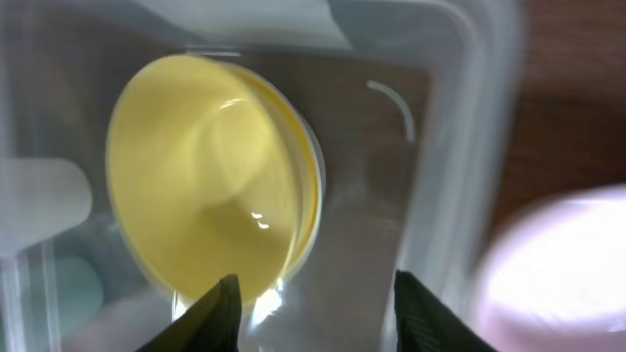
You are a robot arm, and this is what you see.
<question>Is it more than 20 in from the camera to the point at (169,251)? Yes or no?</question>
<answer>No.</answer>
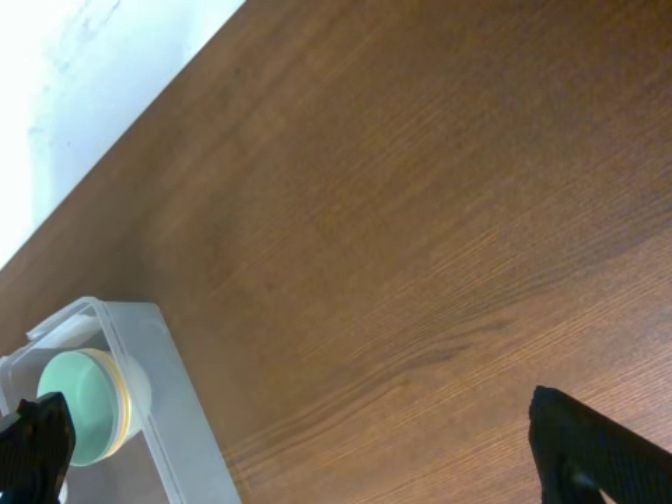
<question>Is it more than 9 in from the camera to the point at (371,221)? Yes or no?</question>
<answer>Yes.</answer>
